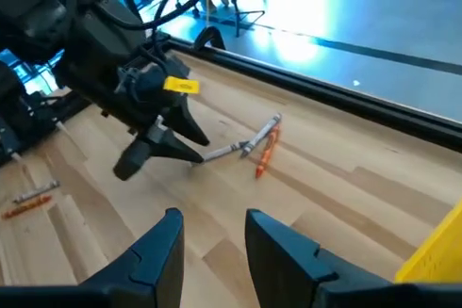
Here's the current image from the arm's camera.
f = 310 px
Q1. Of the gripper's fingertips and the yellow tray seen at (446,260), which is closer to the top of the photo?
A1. The gripper's fingertips are closer to the top edge than the yellow tray seen at (446,260).

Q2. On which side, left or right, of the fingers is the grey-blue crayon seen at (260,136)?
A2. The grey-blue crayon seen at (260,136)? right.

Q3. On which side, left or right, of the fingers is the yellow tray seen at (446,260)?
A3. The yellow tray seen at (446,260)? right.

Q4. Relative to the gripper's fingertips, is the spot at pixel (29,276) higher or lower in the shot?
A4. The spot at pixel (29,276) is lower in the shot.

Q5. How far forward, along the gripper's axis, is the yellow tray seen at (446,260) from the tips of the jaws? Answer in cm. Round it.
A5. Approximately 11 centimeters.

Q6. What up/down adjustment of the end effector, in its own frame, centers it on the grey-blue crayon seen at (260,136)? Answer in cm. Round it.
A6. Go 5 centimeters down.

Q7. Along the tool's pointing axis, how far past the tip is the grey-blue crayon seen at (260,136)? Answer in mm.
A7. It's 323 millimeters.

